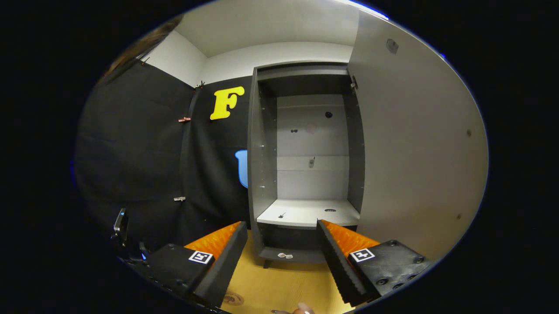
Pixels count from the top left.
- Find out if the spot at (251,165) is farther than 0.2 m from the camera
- Yes
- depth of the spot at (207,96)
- About 0.946 m
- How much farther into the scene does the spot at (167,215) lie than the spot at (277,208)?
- About 0.126 m
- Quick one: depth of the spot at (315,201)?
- About 0.598 m
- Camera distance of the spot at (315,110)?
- About 0.647 m
